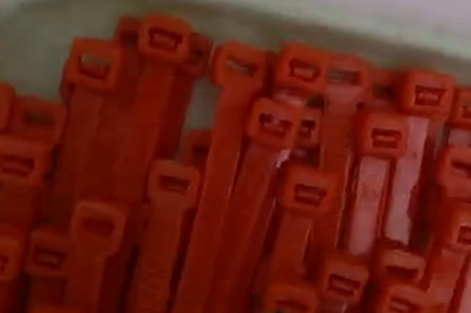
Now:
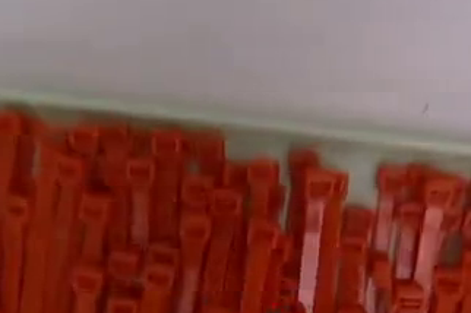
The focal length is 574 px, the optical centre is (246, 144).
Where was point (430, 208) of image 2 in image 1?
out of view
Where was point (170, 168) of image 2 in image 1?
[426, 134]
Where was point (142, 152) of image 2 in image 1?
[382, 105]
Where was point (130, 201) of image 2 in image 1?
[359, 181]
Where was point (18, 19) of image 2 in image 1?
out of view
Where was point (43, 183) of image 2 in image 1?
[223, 142]
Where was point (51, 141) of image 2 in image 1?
[242, 72]
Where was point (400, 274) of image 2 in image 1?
out of view
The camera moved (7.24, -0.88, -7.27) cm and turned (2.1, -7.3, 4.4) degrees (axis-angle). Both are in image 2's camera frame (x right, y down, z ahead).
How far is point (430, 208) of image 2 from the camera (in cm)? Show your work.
Same point in image 1: out of view, so can't triangulate
Depth by eye ≈ 17.6 cm
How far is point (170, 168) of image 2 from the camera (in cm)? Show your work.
Same point in image 1: (426, 134)
Lens distortion: small
Without the rotation = (426, 134) rotated by (-2.1, 7.3, -4.4) degrees = (509, 138)
Parallax in x = 509 − 170 = 339 px
Pixels from centre = 509 − 246 = 263 px
Depth = (focal length × move right − pixels from centre × move ahead) / parallax = (574 × 7.24 − 263 × (-7.27)) / 339 = (4155.76 − (-1912.01)) / 339 = 6067.77 / 339 = 17.9 cm
